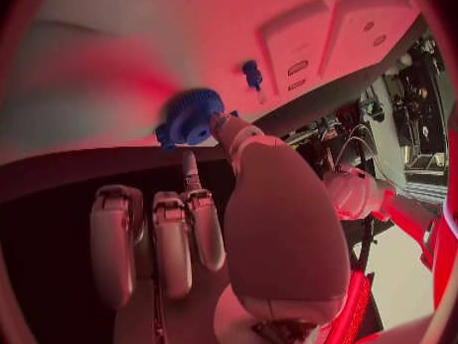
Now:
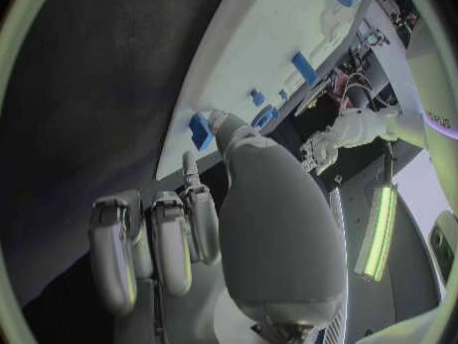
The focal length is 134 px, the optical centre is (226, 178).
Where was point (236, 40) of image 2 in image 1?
out of view
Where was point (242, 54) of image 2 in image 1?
out of view
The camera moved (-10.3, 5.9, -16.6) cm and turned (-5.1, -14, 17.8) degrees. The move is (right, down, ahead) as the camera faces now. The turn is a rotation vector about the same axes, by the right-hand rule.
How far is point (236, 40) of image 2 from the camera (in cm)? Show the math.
In image 1: out of view, so can't triangulate
Depth ≈ 6.3 cm
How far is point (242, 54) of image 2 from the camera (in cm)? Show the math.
In image 1: out of view, so can't triangulate
Depth ≈ 7.7 cm
